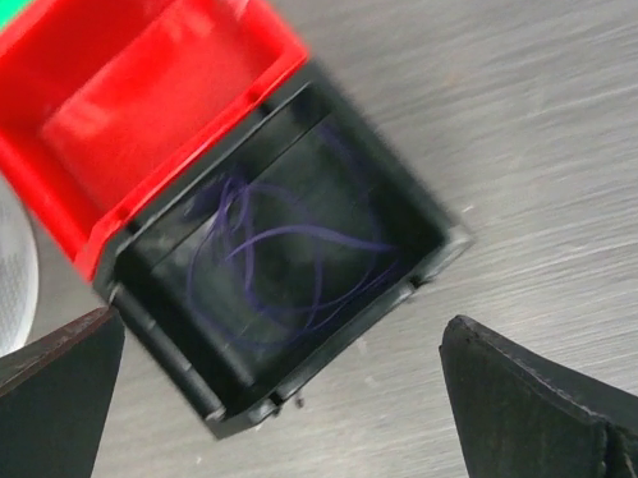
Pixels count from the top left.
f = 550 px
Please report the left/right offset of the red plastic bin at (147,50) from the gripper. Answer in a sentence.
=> Laterally, the red plastic bin lies away from the gripper tips by 0.088 meters to the left.
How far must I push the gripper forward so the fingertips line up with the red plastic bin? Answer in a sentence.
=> Depth-wise, along the approach, the red plastic bin lies in front of the fingers by 0.252 meters.
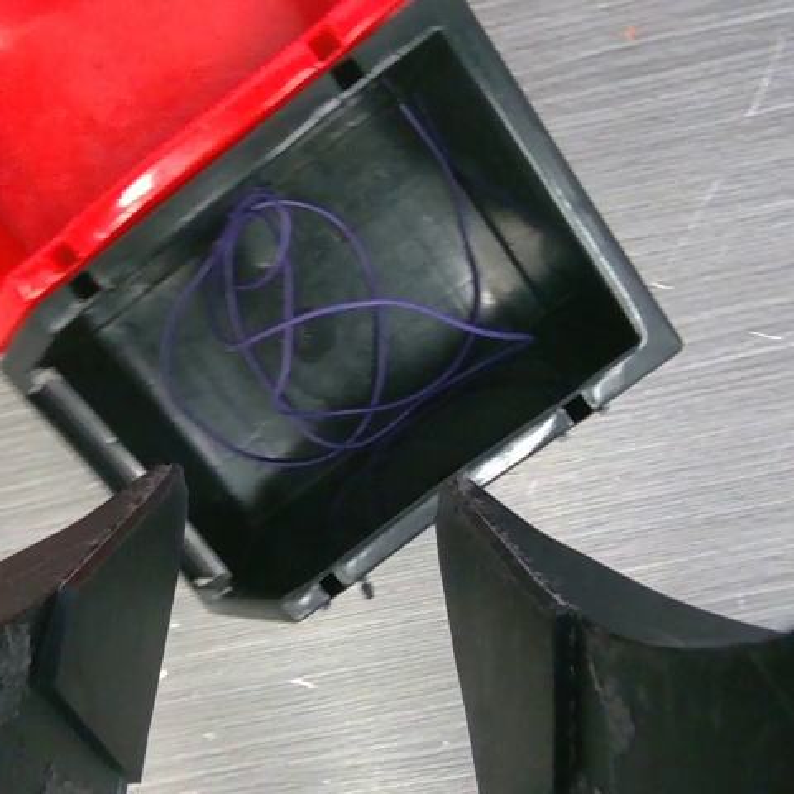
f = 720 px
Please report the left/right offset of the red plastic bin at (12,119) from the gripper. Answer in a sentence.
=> Laterally, the red plastic bin at (12,119) lies away from the gripper tips by 0.108 meters to the left.
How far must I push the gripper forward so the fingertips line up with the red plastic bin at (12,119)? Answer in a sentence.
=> Depth-wise, along the approach, the red plastic bin at (12,119) lies in front of the fingers by 0.161 meters.
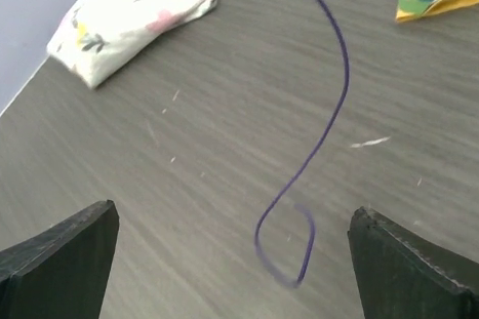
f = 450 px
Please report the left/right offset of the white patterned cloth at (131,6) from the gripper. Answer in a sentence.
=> Laterally, the white patterned cloth lies away from the gripper tips by 0.102 meters to the left.
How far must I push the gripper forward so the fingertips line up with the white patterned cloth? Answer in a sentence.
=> Depth-wise, along the approach, the white patterned cloth lies in front of the fingers by 0.314 meters.
